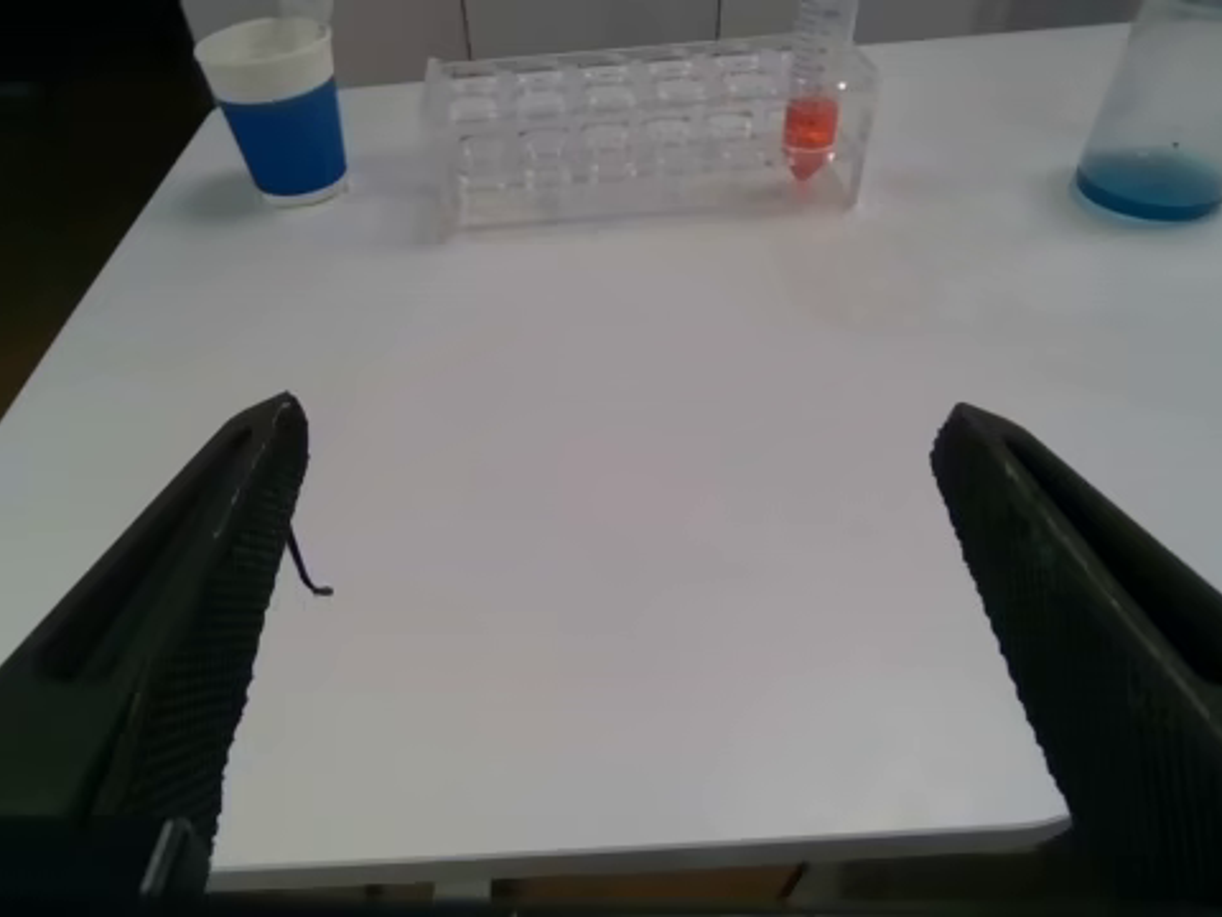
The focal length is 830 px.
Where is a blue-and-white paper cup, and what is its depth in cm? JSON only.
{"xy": [266, 59], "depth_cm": 48.2}
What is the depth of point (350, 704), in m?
0.274
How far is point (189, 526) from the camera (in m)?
0.092
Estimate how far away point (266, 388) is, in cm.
39.1
